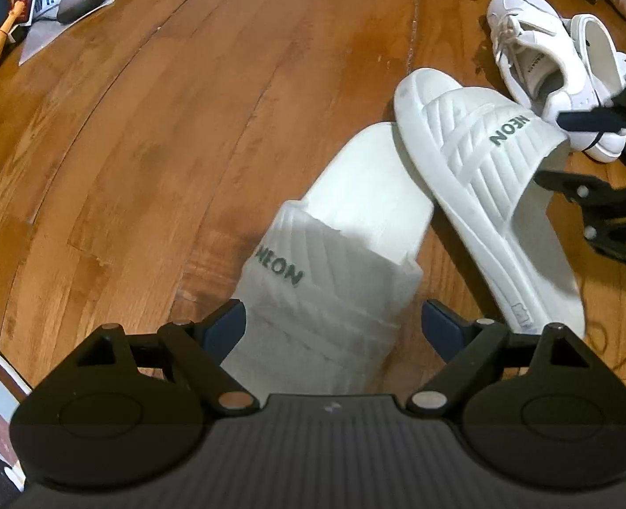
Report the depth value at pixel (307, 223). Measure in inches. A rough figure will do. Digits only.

7

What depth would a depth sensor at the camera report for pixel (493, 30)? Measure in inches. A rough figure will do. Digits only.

11

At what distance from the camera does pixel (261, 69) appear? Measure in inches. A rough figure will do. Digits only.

12

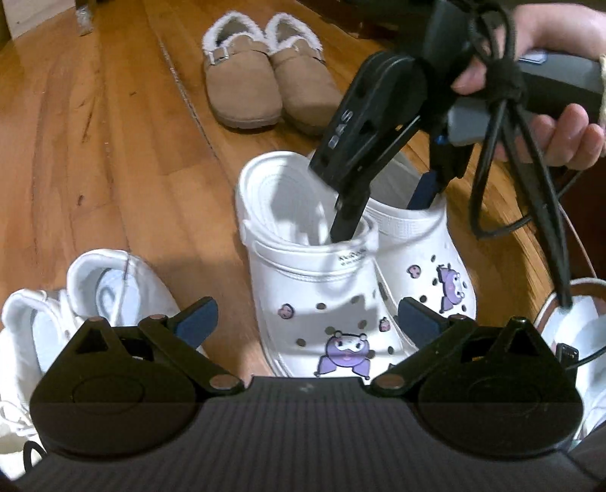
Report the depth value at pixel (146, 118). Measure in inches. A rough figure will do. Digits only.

14

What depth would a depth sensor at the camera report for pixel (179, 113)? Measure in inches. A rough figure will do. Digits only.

14

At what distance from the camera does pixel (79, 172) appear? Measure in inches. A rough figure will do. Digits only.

11

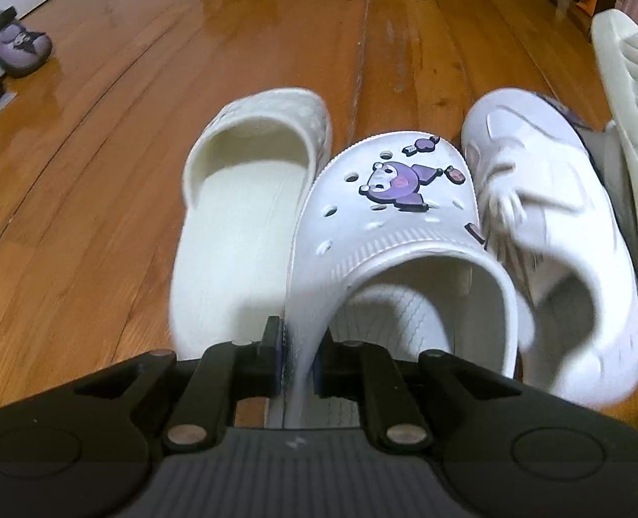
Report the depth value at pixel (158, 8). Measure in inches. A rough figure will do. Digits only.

23

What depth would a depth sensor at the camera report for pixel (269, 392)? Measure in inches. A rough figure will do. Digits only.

4

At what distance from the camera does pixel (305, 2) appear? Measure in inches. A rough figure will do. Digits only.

21

